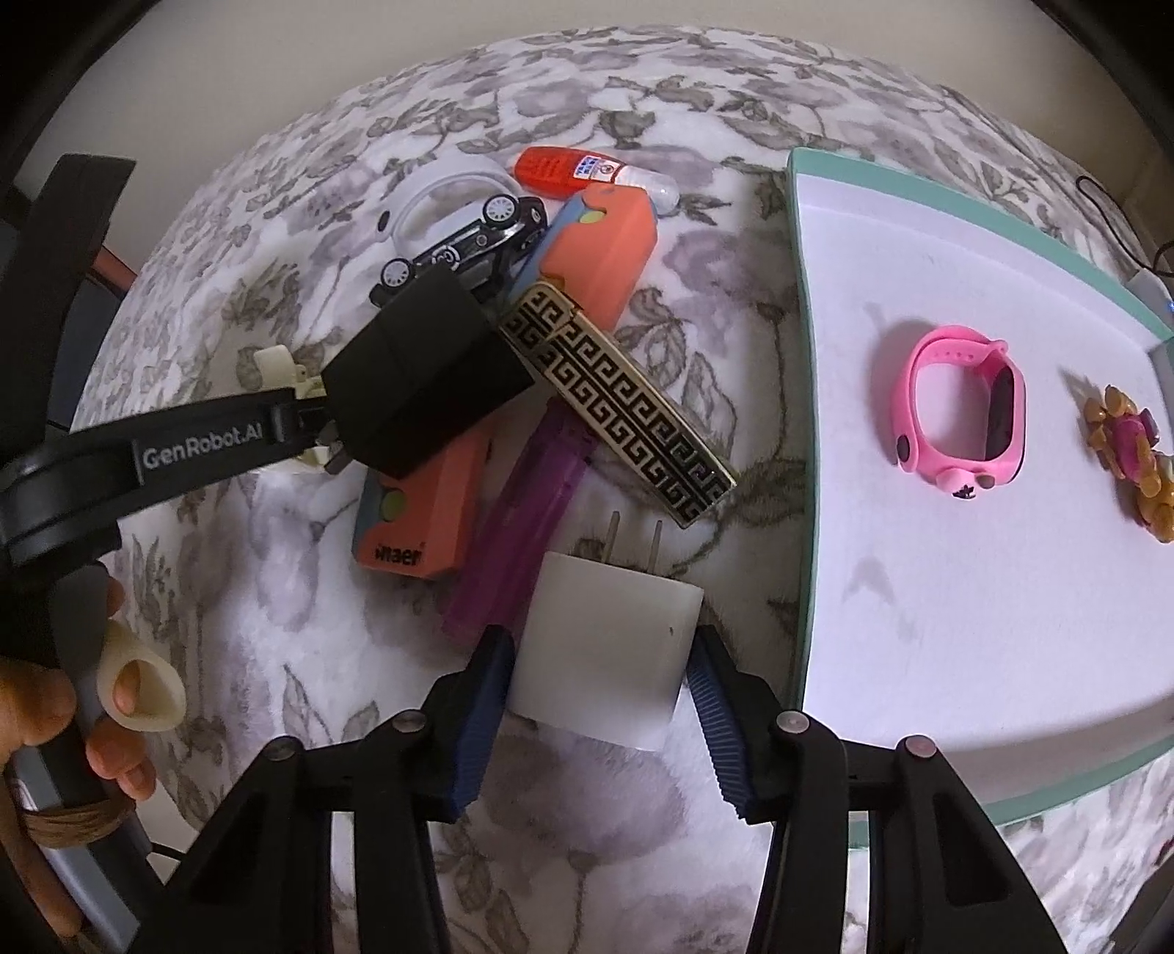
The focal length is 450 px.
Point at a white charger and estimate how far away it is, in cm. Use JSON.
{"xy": [605, 647], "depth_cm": 10.2}
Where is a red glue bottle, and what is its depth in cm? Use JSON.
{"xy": [548, 170], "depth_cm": 15.3}
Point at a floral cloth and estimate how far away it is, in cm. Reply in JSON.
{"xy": [585, 846], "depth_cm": 11.3}
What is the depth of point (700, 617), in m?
0.124
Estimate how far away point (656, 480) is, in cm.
11.9
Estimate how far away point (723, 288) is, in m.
0.145
